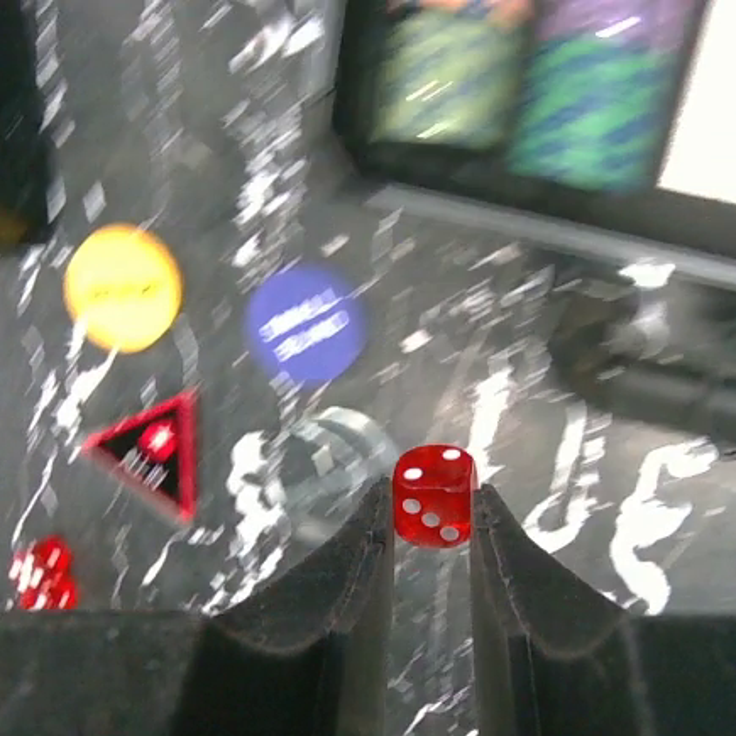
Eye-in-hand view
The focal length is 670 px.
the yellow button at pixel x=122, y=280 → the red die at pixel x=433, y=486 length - 199 mm
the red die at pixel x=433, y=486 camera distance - 142 mm
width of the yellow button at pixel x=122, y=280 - 49 mm
